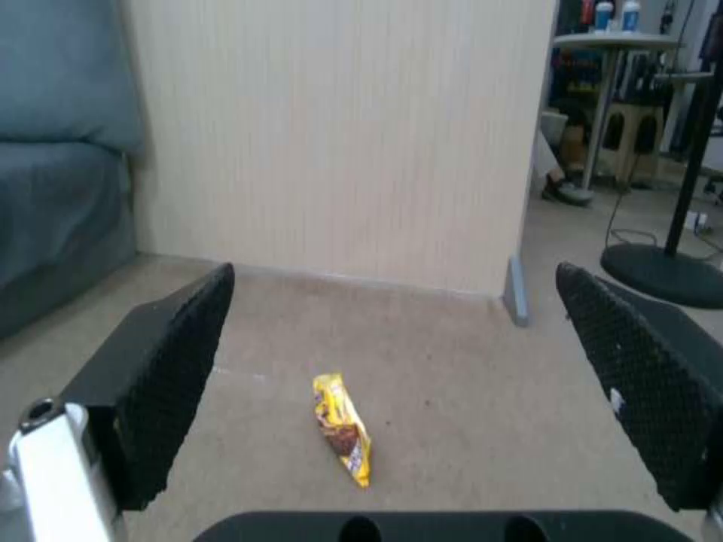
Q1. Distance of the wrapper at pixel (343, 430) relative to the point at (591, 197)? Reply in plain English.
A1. It comes to 2181 millimetres.

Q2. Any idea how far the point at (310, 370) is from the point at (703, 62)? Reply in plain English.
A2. 5045 millimetres or so.

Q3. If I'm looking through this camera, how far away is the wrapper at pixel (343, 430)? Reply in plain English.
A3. About 643 millimetres from the camera.

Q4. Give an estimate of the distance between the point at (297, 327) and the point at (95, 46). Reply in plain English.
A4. Close to 775 millimetres.

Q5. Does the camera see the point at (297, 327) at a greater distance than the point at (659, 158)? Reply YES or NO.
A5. NO

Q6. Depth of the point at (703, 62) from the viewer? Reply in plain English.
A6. 3782 millimetres from the camera.

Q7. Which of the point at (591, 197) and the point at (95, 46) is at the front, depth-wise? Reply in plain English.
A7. Pretty sure it's the point at (95, 46).

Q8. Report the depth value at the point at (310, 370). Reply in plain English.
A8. 823 millimetres from the camera.

